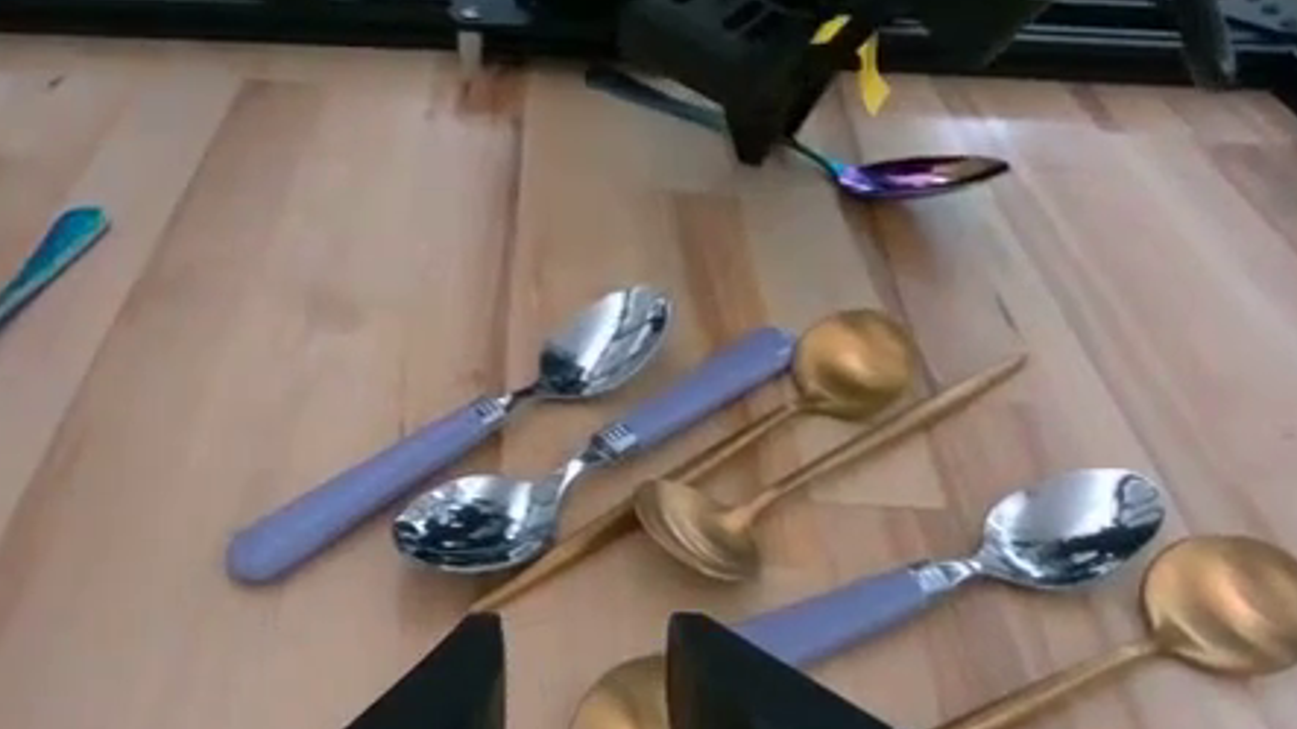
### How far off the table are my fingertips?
112 mm.

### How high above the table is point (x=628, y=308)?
17 mm.

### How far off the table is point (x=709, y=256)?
0 mm.

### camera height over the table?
204 mm.

